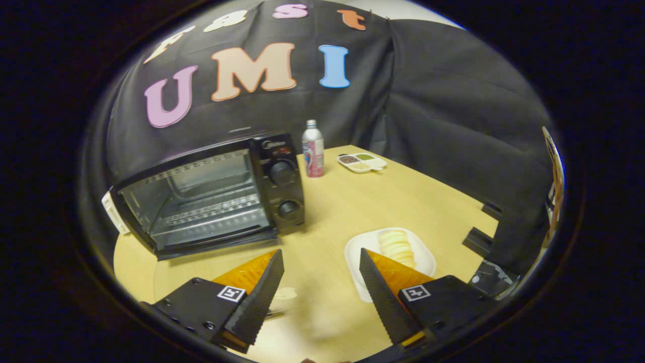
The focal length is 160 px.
**Question:** Compare the depth of point (264, 154) and point (326, 90). Which is farther?
**Answer:** Point (326, 90).

**Question:** Distance of point (345, 192) from the lens?
**Answer:** About 42.1 cm.

**Question:** Tell me which of point (331, 68) and point (253, 78) is more distant from the lens.
**Answer:** Point (331, 68).

**Question:** How far is point (243, 130) from where the picture was taken?
**Answer:** About 57.8 cm.

